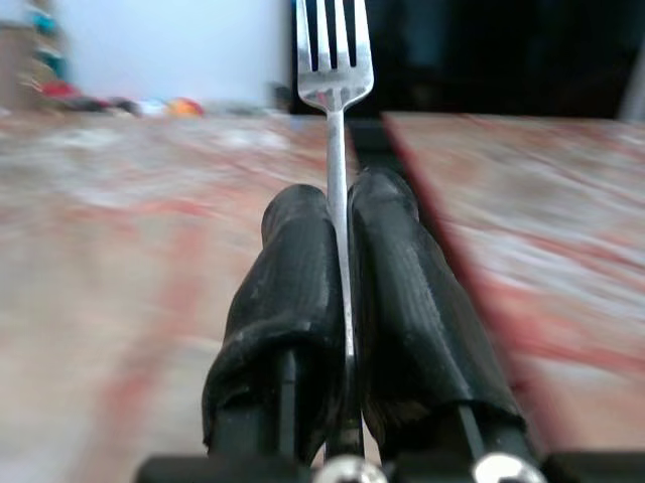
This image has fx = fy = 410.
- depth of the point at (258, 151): 62 cm.
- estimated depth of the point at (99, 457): 18 cm.
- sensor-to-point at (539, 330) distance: 26 cm.
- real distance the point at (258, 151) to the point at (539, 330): 47 cm.
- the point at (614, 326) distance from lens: 26 cm.
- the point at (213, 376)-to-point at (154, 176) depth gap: 45 cm.
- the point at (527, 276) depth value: 31 cm.
